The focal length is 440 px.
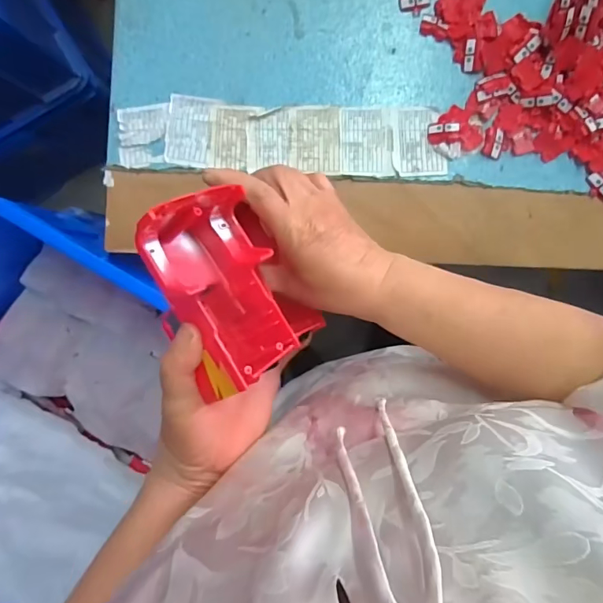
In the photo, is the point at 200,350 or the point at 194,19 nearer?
the point at 200,350

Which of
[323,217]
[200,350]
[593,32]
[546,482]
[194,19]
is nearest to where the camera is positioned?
[546,482]

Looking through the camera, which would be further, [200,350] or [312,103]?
[312,103]

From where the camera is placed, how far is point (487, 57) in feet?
1.641

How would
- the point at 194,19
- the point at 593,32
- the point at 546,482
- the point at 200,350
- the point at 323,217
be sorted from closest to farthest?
the point at 546,482
the point at 200,350
the point at 323,217
the point at 593,32
the point at 194,19

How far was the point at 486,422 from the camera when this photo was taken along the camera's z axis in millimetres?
222

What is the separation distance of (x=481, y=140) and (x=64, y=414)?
781mm

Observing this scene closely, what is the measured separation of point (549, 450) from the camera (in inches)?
7.86

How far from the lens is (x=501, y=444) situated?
8.03 inches

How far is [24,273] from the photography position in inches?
29.56

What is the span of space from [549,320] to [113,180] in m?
0.512

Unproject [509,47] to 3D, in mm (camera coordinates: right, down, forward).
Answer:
(256, -312, 488)

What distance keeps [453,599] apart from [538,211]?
48.7 cm

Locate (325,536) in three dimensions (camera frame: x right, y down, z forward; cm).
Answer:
(1.2, 10.2, 20.5)

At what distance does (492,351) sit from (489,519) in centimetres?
13.9

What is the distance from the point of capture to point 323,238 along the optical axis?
310mm

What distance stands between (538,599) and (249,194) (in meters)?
0.253

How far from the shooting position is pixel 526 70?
48.9 centimetres

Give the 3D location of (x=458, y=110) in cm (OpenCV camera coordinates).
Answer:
(19.8, -24.1, 51.3)

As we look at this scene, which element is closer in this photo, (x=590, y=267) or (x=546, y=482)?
(x=546, y=482)

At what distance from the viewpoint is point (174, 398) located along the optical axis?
284 mm

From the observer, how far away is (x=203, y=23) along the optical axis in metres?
0.536

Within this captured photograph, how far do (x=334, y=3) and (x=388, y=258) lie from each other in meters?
0.397
